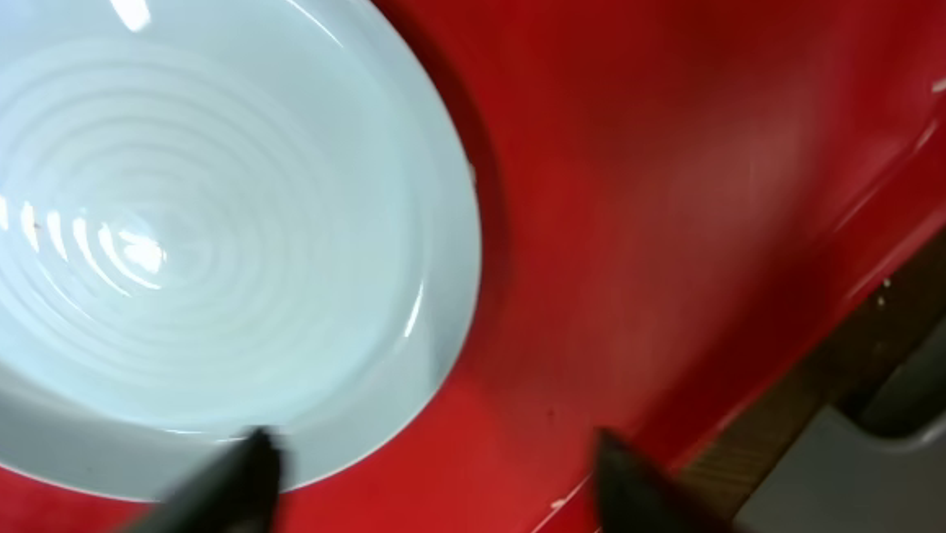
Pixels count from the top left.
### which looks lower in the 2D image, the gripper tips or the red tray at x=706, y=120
The gripper tips

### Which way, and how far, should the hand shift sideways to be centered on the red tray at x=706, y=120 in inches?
3.2 in to the right

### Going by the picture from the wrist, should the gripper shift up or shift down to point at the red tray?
Up

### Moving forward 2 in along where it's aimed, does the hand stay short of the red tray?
Yes

